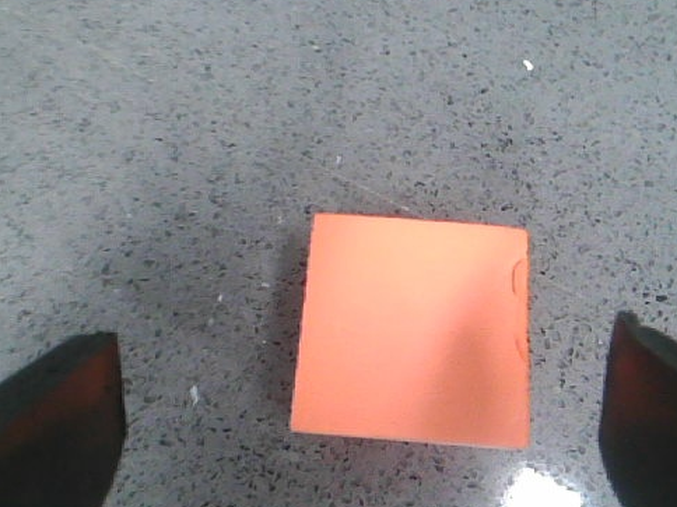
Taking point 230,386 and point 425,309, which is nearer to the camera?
point 425,309

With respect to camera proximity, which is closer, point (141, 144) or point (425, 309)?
point (425, 309)

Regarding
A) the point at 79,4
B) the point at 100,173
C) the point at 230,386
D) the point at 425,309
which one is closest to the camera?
the point at 425,309

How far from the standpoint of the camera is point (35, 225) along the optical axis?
259mm

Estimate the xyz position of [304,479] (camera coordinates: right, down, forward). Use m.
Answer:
(-0.011, 0.075, 0.233)

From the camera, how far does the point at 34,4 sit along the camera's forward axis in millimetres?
285

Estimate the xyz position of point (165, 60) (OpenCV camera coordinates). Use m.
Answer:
(-0.070, -0.078, 0.276)

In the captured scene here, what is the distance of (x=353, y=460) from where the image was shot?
23.4 cm

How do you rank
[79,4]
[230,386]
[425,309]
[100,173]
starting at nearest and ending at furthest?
[425,309], [230,386], [100,173], [79,4]

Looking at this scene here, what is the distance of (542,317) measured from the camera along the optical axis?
24.5 centimetres

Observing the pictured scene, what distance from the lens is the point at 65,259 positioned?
255mm

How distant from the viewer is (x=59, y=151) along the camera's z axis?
0.27m

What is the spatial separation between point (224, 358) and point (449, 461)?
0.277 ft

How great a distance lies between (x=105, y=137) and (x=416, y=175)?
0.398ft

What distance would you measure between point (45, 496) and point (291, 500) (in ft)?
0.53

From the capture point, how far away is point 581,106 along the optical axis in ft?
0.88

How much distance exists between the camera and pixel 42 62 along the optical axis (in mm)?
277

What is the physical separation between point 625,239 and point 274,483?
15.2cm

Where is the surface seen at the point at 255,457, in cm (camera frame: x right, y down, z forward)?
(-2.8, 6.8, 23.5)

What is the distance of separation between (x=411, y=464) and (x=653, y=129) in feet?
0.52

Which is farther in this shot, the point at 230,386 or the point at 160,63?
the point at 160,63

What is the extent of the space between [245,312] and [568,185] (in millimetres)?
130

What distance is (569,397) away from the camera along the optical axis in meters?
0.24
